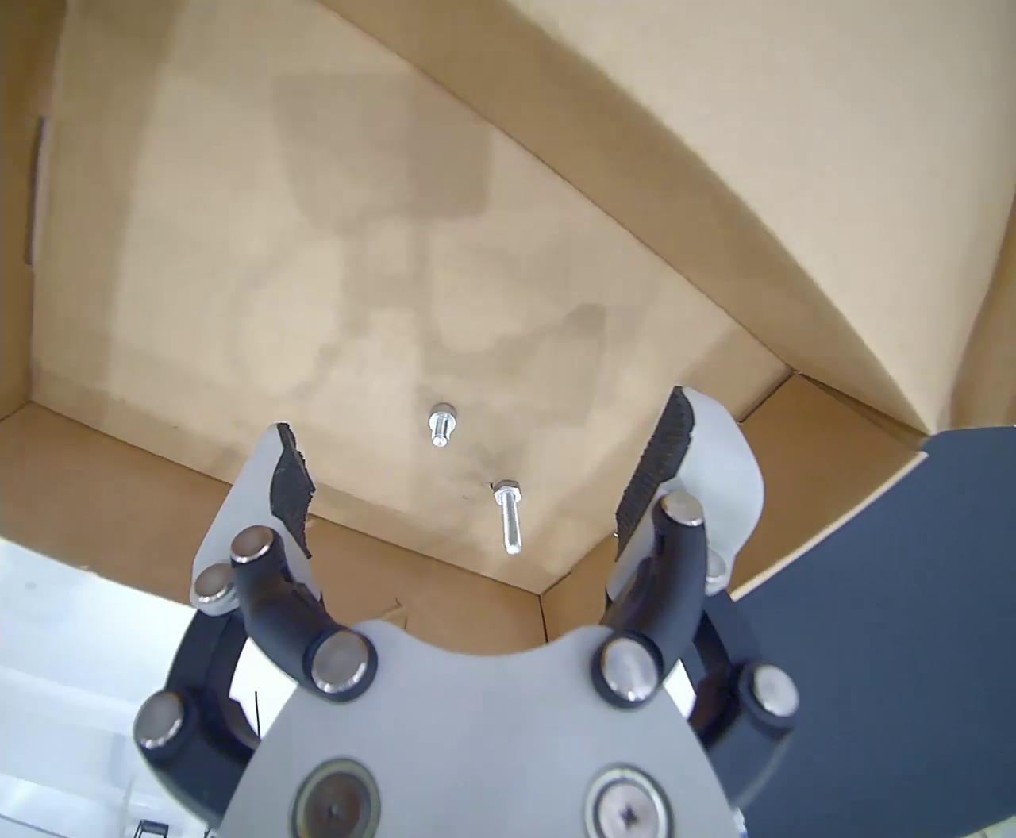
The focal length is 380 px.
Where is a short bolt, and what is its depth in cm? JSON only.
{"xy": [443, 422], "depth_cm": 17.7}
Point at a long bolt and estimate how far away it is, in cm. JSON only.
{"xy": [509, 516], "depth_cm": 19.3}
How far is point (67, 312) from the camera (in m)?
0.149
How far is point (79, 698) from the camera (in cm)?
32.8
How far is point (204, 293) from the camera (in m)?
0.148
